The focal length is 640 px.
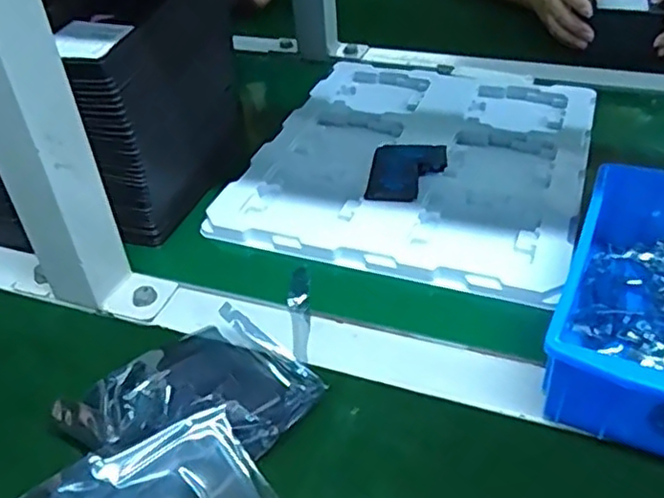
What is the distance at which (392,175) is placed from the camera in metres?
0.538

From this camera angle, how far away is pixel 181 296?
0.460 m

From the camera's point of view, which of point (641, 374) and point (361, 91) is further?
point (361, 91)

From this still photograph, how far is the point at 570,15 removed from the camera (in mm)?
740

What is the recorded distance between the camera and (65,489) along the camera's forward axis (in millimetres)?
302

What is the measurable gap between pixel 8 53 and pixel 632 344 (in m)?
0.392

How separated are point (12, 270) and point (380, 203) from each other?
286 millimetres

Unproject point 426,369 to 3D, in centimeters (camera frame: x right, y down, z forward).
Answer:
(5.9, 7.5, 40.1)

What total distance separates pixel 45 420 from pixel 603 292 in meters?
0.354

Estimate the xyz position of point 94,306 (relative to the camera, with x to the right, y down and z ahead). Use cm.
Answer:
(-16.6, 4.0, 44.8)

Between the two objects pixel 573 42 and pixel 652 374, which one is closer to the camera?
pixel 652 374

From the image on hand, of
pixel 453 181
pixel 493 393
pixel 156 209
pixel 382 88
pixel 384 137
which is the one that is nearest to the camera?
pixel 493 393

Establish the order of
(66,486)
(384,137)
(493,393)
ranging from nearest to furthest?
(66,486) → (493,393) → (384,137)

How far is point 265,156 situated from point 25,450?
32.0 cm

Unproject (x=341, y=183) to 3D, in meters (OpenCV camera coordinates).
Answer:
(0.008, -0.056, 0.553)

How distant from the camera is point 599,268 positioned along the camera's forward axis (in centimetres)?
44.3

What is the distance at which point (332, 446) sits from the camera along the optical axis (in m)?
0.355

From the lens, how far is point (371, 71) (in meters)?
0.726

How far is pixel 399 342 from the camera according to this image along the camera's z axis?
16.73 inches

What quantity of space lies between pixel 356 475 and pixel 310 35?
0.577 meters

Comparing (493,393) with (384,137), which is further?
(384,137)

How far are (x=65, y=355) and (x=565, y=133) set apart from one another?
463mm

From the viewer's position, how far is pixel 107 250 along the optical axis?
444mm
